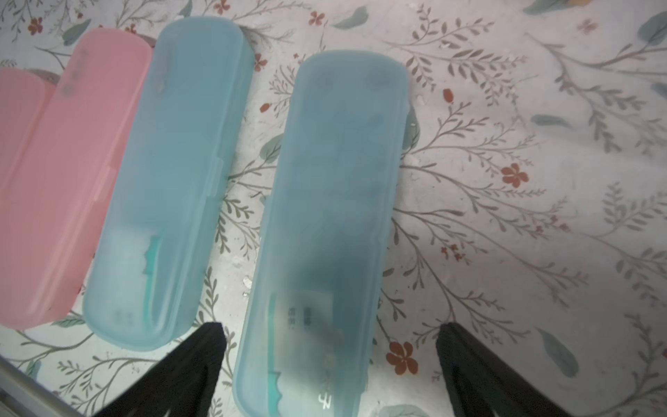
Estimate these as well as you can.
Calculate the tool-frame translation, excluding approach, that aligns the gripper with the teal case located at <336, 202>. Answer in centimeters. Shift 0.3 centimeters right and 2.1 centimeters up.
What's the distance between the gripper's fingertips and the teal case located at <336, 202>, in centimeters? Looks like 7.9 centimeters.
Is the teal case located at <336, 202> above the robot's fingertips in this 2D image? Yes.
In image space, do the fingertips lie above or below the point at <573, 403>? In the image, the fingertips are above the point at <573, 403>.
